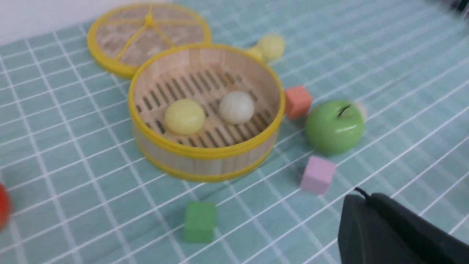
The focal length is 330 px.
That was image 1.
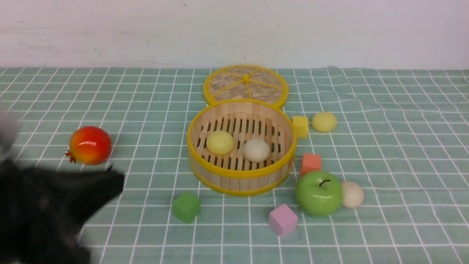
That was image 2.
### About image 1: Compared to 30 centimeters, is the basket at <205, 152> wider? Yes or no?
no

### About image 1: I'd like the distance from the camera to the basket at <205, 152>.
39.2 centimeters

